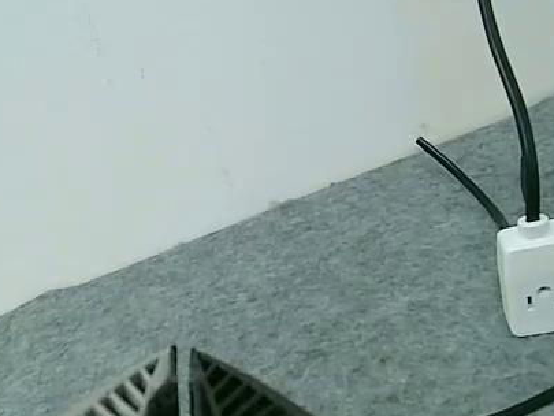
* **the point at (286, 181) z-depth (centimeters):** 47.0
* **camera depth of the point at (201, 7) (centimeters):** 41.4
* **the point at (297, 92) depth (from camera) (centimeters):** 45.0
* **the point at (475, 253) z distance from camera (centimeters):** 35.3
